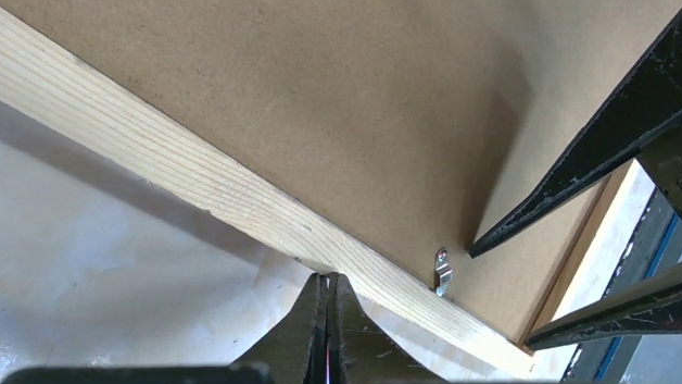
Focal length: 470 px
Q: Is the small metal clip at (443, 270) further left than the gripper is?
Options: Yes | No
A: No
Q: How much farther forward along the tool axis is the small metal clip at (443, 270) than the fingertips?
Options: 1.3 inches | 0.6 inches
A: 1.3 inches
